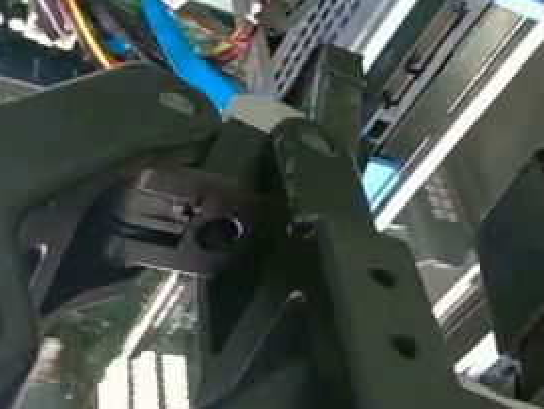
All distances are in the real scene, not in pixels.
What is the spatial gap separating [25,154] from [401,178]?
18.7 cm

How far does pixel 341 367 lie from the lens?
0.078m

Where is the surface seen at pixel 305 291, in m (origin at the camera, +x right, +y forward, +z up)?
(0.004, 0.093, -0.010)

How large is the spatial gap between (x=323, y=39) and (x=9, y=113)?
176 millimetres

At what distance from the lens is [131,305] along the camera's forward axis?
1.409 ft

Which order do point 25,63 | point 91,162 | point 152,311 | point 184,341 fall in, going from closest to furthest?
point 91,162
point 25,63
point 152,311
point 184,341

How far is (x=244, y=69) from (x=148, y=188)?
22.1 centimetres

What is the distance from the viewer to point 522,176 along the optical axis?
153 mm

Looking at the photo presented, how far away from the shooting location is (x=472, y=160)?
13.09 inches

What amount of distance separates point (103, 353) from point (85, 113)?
375 millimetres

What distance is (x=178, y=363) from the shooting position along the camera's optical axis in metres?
0.549

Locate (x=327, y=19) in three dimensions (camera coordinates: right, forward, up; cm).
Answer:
(1.8, 25.9, 6.0)

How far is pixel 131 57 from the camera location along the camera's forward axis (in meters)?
0.341

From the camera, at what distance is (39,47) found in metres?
0.359

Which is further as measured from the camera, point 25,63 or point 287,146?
point 25,63

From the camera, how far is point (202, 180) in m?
0.106

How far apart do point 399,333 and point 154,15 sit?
13.9 centimetres

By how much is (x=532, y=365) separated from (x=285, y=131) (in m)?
0.053

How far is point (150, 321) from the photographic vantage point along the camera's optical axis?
42.1 centimetres

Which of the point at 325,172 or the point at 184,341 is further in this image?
the point at 184,341

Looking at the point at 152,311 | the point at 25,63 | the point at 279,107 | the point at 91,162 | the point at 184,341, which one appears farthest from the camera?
the point at 184,341

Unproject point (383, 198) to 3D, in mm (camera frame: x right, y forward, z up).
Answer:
(38, 269, 2)

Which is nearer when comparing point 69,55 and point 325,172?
point 325,172
